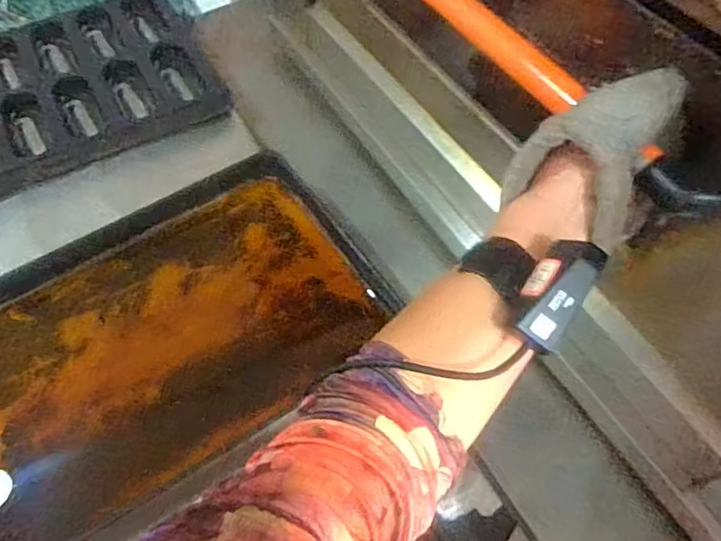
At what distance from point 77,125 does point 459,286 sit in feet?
2.98

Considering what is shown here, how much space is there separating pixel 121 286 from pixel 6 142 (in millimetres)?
423

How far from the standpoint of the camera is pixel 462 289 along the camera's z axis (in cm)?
38.2

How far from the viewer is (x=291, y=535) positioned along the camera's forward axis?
249mm

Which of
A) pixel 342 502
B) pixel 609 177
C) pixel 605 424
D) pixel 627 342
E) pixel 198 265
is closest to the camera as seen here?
pixel 342 502

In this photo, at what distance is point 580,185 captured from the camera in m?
0.41

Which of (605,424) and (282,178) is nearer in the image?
(605,424)

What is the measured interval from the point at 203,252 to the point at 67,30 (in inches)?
24.98

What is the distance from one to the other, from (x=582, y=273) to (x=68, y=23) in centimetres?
117.5

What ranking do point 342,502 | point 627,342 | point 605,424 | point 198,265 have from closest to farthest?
point 342,502, point 627,342, point 605,424, point 198,265

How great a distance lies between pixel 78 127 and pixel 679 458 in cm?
107.7

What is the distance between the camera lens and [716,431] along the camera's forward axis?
0.61 m

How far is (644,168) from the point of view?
0.43 metres

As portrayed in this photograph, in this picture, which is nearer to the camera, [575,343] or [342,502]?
[342,502]

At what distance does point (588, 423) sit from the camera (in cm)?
76.9

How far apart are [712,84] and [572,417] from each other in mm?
479

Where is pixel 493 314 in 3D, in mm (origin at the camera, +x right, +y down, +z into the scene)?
(85, 29, 370)

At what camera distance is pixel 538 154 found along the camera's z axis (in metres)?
0.41

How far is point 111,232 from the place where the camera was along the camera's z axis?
2.852 ft

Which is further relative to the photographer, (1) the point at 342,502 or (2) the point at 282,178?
(2) the point at 282,178

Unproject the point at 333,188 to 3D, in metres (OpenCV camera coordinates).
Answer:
(-0.060, -0.168, 1.171)

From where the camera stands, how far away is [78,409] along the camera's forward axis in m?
0.72

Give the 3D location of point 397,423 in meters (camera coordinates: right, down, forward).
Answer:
(0.021, 0.091, 0.333)
